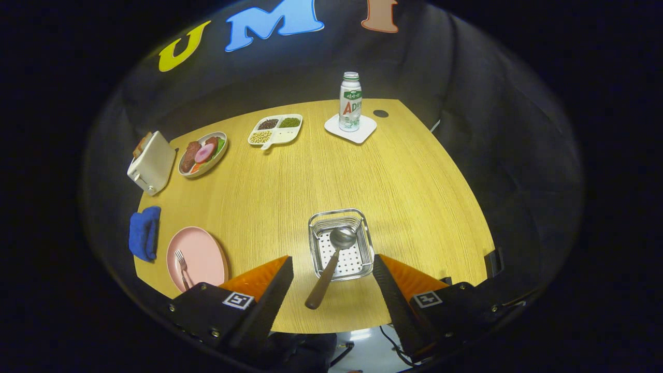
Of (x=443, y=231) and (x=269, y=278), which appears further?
(x=443, y=231)

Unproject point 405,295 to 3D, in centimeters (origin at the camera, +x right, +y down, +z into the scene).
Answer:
(4.1, 7.2, 7.4)

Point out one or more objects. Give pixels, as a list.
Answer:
- fork (183, 268)

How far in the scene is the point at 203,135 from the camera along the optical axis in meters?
0.495

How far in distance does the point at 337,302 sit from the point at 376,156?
38.2 centimetres

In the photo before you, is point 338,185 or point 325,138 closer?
point 338,185

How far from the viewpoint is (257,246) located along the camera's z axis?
28.2 cm

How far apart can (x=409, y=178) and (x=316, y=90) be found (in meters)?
0.499

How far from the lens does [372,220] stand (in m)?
0.314

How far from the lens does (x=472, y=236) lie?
0.903 feet

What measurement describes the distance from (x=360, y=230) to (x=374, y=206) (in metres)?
0.073

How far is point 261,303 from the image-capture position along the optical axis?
0.063 metres

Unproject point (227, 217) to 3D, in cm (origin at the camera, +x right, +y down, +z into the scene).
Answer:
(-24.4, 7.1, 31.3)

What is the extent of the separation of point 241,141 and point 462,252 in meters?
0.700

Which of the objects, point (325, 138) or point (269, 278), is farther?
point (325, 138)

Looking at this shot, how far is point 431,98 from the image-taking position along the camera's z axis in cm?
54.2

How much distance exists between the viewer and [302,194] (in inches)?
13.74

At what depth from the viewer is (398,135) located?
1.502ft
